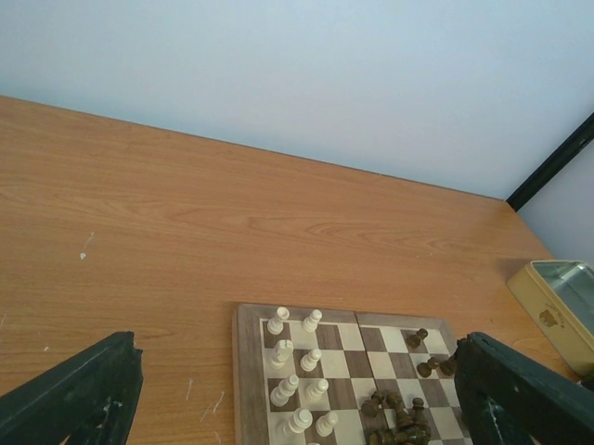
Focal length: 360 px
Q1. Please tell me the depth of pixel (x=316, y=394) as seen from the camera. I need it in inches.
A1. 13.1 in.

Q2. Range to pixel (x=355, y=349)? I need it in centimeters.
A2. 40.1 cm.

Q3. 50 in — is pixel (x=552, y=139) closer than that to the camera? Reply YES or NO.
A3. YES.

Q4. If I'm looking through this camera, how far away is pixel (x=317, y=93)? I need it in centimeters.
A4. 65.0 cm.

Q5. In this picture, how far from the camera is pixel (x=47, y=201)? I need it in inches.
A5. 16.8 in.

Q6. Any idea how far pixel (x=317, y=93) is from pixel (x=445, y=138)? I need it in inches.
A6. 12.1 in.

